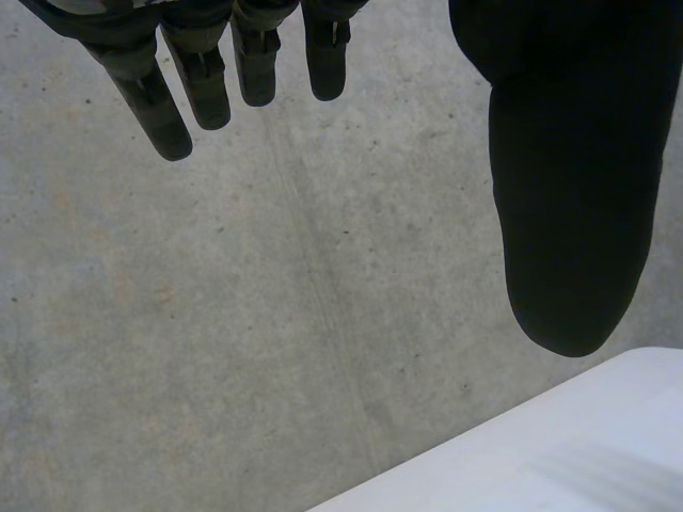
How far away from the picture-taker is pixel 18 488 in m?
0.590

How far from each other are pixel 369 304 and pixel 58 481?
1.789 ft

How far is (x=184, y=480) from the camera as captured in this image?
0.648 m

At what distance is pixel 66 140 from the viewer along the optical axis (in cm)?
64.8

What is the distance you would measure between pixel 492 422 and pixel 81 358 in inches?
28.11

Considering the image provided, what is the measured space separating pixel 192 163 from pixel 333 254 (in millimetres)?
284

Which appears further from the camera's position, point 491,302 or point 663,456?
point 491,302

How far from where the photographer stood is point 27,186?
2.054 feet

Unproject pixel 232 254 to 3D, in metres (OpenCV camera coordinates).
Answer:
(-0.185, -0.009, 0.703)

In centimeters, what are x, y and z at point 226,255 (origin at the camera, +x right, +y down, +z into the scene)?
(-19.3, -0.7, 70.0)

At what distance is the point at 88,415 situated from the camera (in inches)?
24.46

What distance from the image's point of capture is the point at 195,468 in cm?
65.5

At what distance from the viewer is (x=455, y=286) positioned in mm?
816

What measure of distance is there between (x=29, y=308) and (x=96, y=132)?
288 mm

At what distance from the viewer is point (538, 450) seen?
64.8 centimetres

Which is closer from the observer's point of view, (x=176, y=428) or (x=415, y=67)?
(x=176, y=428)

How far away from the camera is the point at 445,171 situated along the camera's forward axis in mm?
834

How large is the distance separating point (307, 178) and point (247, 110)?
159 mm

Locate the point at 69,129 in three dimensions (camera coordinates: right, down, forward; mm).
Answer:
(-427, -204, 650)

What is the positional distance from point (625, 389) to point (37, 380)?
97.3 cm

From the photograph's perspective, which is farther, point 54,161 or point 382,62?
point 382,62
